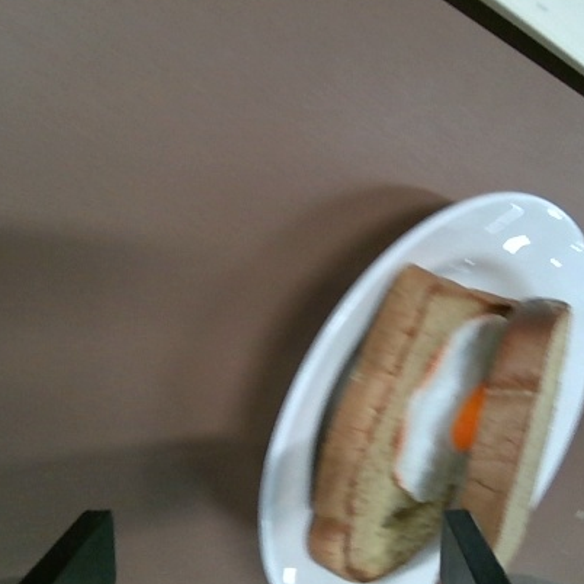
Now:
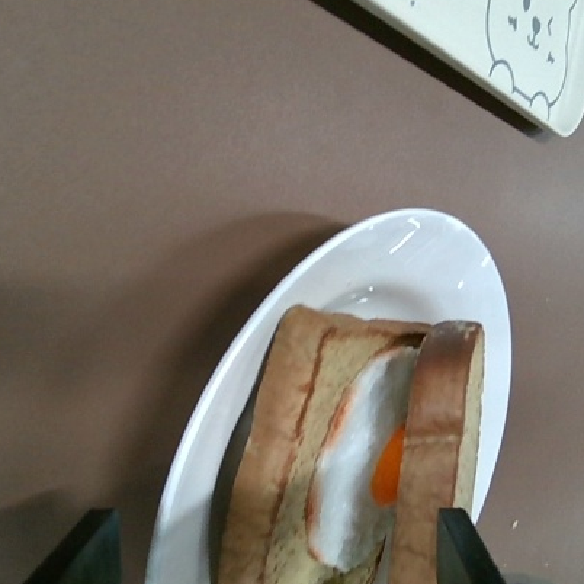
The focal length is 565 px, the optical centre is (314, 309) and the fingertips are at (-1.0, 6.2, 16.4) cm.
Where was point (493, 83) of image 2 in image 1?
out of view
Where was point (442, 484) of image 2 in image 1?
[515, 430]
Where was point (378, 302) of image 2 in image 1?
[477, 274]
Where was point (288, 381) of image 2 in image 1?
[395, 324]
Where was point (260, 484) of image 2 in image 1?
[361, 407]
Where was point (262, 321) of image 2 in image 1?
[379, 276]
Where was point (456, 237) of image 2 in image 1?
[556, 224]
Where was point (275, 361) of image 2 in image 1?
[386, 306]
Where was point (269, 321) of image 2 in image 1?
[385, 274]
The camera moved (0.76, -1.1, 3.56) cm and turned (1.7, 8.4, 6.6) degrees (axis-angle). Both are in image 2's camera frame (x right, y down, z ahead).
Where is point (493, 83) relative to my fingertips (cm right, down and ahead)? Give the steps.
In image 1: out of view, so can't triangulate
Depth by eye ≈ 27.3 cm
Right of the camera = (x - centre x) × depth / focal length = (493 - 314) × 27.3 / 565 = 8.6 cm
Down from the camera = (y - centre y) × depth / focal length = (83 - 309) × 27.3 / 565 = -10.9 cm
Offset = (right, down, depth) - fingertips = (8.6, -10.9, 27.3) - (-1.0, 6.2, 16.4) = (9.6, -17.1, 10.9) cm
Would closing now pinch that exact spot? no
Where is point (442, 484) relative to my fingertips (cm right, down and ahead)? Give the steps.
In image 1: (515, 430)
Lens distortion: small
With the camera's turn undone = (515, 430) rotated by (-1.7, -8.4, -6.6) degrees = (440, 424)
Parallax in y = 424 - 484 = -60 px
Pixels from centre = 424 - 309 = 115 px
Depth = (focal length × move down - pixels from centre × move ahead) / parallax = (565 × (-1.1) - 115 × 3.56) / (-60) = (-621.5 - 409.4) / (-60) = -1030.9 / (-60) = 17.2 cm
Right of the camera = (x - centre x) × depth / focal length = (442 - 314) × 17.2 / 565 = 3.9 cm
Down from the camera = (y - centre y) × depth / focal length = (484 - 309) × 17.2 / 565 = 5.3 cm
Offset = (right, down, depth) - fingertips = (3.9, 5.3, 17.2) - (-1.0, 6.2, 16.4) = (4.9, -0.9, 0.8) cm
Would closing now pinch that exact spot? maybe
